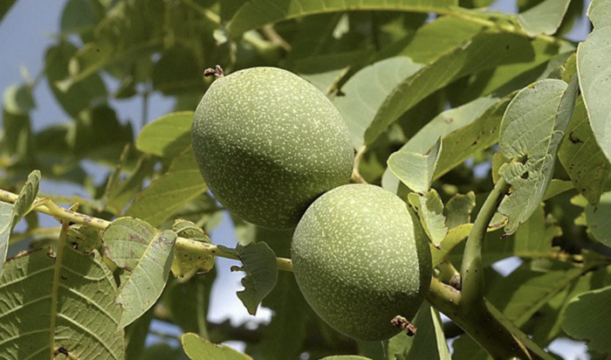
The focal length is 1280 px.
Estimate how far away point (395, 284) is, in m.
0.34
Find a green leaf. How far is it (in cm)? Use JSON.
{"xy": [449, 74], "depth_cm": 43.2}
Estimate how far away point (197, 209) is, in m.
0.56
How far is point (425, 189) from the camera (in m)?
0.35
